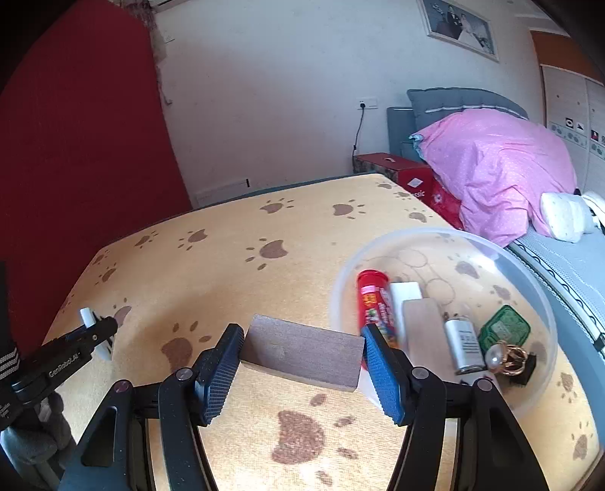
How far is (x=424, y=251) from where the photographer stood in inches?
10.44

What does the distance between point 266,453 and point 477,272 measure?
0.925ft

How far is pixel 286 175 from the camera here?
1615 millimetres

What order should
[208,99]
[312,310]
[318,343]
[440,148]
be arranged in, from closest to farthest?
[318,343]
[312,310]
[440,148]
[208,99]

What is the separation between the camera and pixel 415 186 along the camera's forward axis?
4.008 feet

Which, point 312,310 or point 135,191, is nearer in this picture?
point 312,310

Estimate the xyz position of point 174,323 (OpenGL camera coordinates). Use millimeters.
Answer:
(-146, -86, -227)

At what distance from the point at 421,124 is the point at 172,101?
1705mm

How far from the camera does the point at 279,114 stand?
4.573 ft

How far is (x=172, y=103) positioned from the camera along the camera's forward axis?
1.19 metres

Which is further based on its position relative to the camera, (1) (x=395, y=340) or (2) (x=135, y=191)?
(2) (x=135, y=191)

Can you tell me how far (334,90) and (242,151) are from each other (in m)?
0.77

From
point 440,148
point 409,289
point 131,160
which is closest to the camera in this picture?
point 409,289

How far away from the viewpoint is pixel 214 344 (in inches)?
7.87

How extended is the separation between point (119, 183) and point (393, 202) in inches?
35.96

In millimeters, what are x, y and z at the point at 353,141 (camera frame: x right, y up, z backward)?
(362, 763, -1559)

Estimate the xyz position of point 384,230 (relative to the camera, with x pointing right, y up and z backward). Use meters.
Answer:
(0.115, 0.023, -0.318)

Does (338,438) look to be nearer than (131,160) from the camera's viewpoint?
Yes

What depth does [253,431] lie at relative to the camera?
12.8 cm

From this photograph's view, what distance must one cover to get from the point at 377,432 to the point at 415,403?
9.9 cm

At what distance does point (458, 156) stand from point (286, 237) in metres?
1.19

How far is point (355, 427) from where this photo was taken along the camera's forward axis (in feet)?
0.40

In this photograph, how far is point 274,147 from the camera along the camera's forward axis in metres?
1.50
